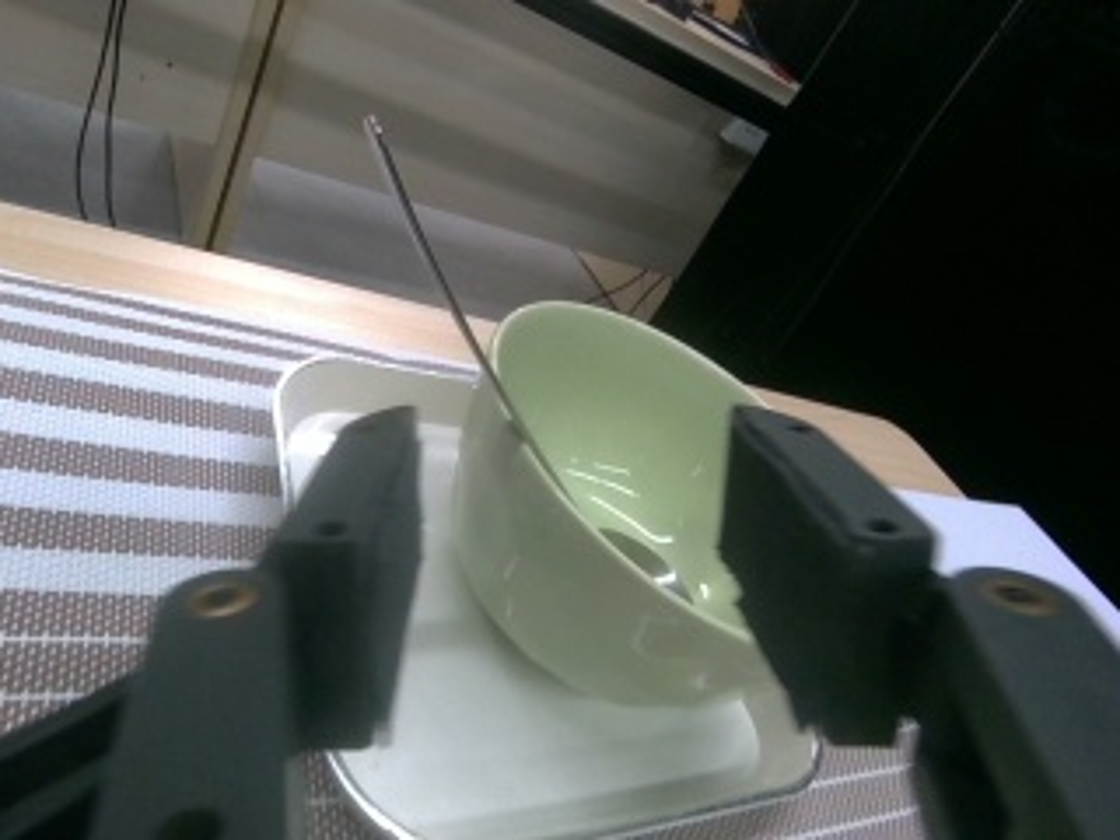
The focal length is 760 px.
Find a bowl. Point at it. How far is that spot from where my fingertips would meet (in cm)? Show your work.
Where the fingertips would meet: at (566, 470), depth ≈ 11.4 cm
Bowl: at (621, 397), depth ≈ 24.7 cm
Ahead = object depth - fingertip depth = 24.7 - 11.4 = 13.3 cm
Right of the fingertips ≈ 2.9 cm
Down from the fingertips ≈ -1.5 cm
Distance = √(ahead² + right² + down²) = √(13.3² + 2.9² + (-1.5)²) = 13.7 cm
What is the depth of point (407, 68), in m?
1.32
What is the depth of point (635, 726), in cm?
20.8
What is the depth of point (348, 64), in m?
1.28
